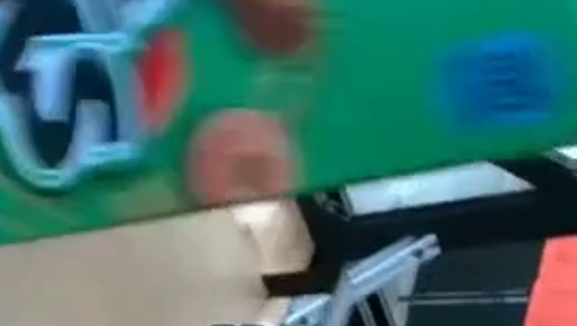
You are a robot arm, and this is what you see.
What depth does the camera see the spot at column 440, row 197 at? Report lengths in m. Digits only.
0.63
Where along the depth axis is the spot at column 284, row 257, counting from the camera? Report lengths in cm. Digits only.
62
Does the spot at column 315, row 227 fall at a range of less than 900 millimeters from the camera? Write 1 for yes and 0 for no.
1
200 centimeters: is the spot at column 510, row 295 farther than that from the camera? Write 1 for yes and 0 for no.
1
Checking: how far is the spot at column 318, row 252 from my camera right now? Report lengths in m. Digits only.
0.68
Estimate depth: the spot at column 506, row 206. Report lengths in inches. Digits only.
23
